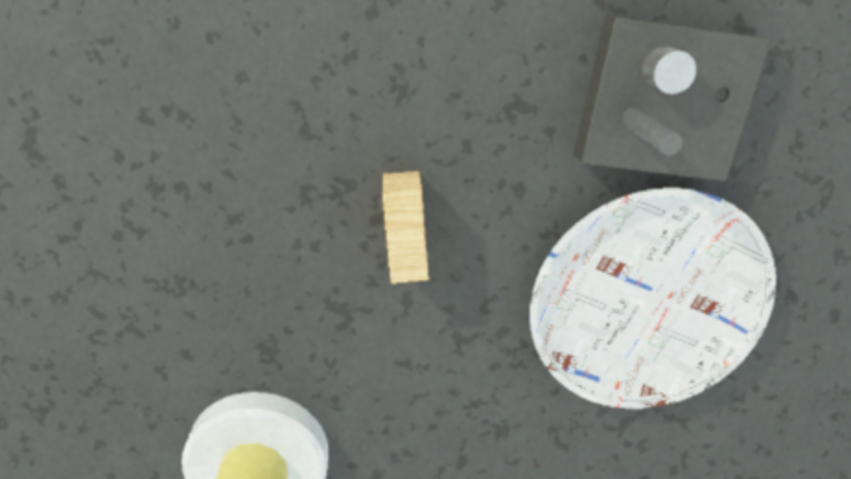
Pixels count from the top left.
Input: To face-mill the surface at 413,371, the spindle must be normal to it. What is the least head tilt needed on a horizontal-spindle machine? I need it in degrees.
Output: 90
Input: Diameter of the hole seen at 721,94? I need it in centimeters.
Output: 0.8
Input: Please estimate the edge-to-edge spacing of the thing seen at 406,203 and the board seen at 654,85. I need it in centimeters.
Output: 8.6
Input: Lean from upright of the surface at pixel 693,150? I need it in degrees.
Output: 90
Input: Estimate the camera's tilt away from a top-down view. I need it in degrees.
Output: 22
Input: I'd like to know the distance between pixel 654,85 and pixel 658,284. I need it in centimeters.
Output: 12.8
